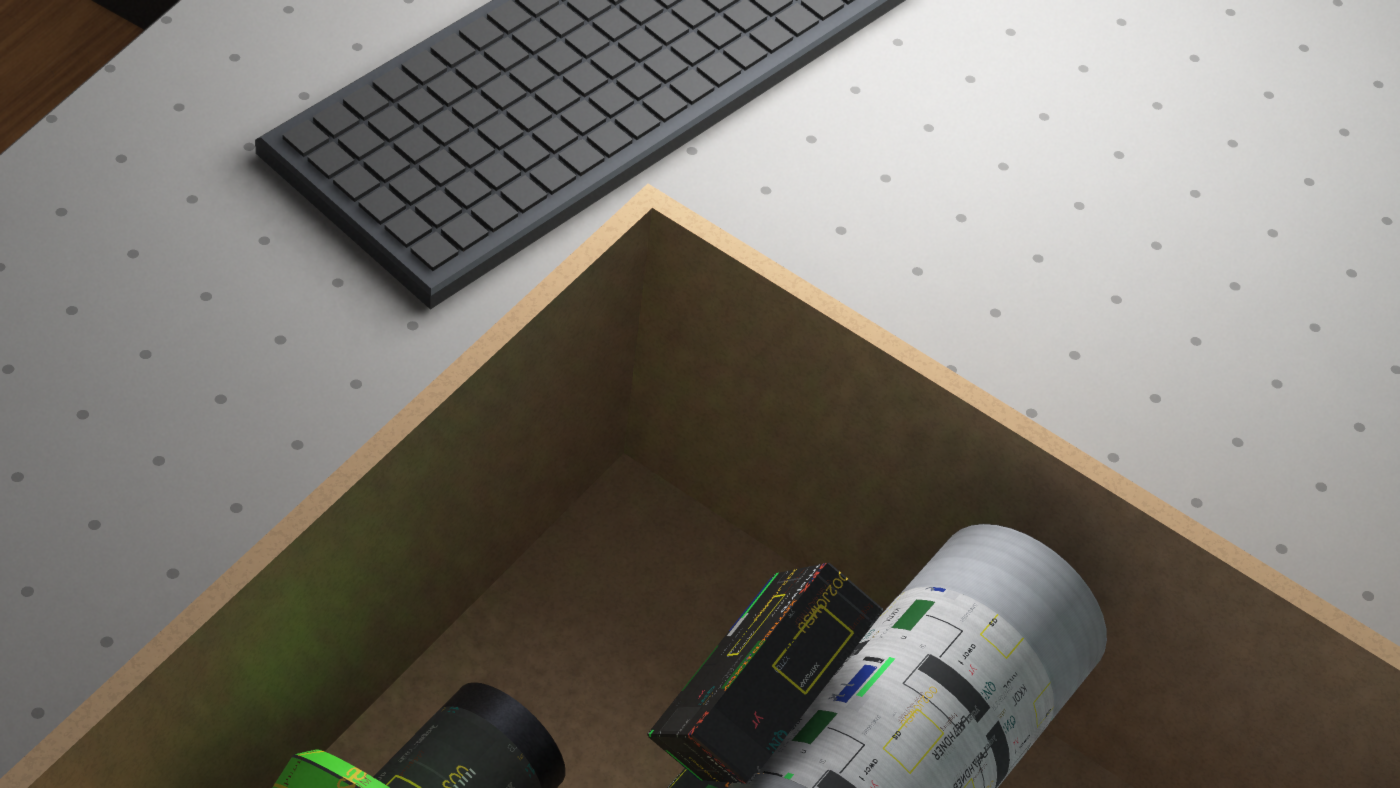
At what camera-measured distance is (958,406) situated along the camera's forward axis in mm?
1111

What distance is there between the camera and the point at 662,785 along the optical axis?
1179 millimetres

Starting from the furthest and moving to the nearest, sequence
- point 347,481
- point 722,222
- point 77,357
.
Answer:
point 722,222
point 77,357
point 347,481

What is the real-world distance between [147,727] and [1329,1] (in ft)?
2.659

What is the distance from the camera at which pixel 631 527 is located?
1259 millimetres

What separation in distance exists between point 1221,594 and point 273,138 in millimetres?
539

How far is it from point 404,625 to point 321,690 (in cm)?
5.3

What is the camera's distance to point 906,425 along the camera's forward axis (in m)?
1.140

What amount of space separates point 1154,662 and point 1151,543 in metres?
0.069

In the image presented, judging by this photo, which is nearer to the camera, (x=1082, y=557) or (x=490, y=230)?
(x=1082, y=557)

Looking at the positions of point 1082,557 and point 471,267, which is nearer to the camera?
point 1082,557

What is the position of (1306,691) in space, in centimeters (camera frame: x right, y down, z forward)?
(23.4, 11.5, 108.7)

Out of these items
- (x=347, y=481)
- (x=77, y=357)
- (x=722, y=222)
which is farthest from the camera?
(x=722, y=222)

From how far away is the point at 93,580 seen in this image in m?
1.219

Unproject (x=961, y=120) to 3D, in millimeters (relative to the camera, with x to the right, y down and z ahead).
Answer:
(134, -140, 1441)

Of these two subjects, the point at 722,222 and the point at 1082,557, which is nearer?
the point at 1082,557

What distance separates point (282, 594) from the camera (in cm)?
105.3

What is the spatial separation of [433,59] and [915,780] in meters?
0.542

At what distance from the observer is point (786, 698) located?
101.2 cm

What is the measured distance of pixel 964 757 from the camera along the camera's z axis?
1.032 meters

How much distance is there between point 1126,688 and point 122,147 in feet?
1.844

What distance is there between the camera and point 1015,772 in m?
1.198

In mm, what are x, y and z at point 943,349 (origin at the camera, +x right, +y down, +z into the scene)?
(116, -21, 1344)
